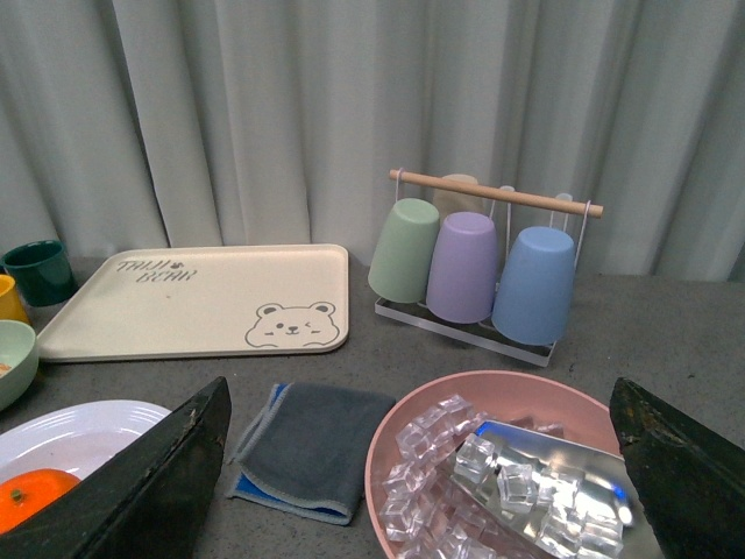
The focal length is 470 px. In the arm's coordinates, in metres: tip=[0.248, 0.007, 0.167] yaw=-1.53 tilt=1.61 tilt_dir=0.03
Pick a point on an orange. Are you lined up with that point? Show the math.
Orange: pixel (30, 494)
Spot straight below the gripper: below the image
Gap right in the image ≈ -0.259 m
Gap up in the image ≈ 0.144 m
Image right, in the arm's axes = (cos(yaw), sin(yaw)) = (cos(-1.53), sin(-1.53)) = (0.041, -0.999)
Image up, in the arm's axes = (-sin(yaw), cos(yaw)) = (0.999, 0.041)
Move = gap right * image right + gap up * image up = -0.259 * (0.041, -0.999) + 0.144 * (0.999, 0.041) = (0.133, 0.265) m
Target = tip + move = (0.248, 0.007) + (0.133, 0.265) = (0.381, 0.272) m
Length of the move = sqrt(0.133^2 + 0.265^2) = 0.297 m
Lined up (within 0.02 m)? 0.297 >= 0.02, so no
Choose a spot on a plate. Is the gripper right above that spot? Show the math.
Plate: pixel (80, 424)
Spot straight below the gripper: below the image
Gap right in the image ≈ -0.285 m
Gap up in the image ≈ 0.239 m
Image right, in the arm's axes = (cos(yaw), sin(yaw)) = (cos(-1.53), sin(-1.53)) = (0.041, -0.999)
Image up, in the arm's axes = (-sin(yaw), cos(yaw)) = (0.999, 0.041)
Move = gap right * image right + gap up * image up = -0.285 * (0.041, -0.999) + 0.239 * (0.999, 0.041) = (0.227, 0.295) m
Target = tip + move = (0.248, 0.007) + (0.227, 0.295) = (0.475, 0.302) m
Length of the move = sqrt(0.227^2 + 0.295^2) = 0.372 m
Lined up (within 0.02 m)? 0.372 >= 0.02, so no
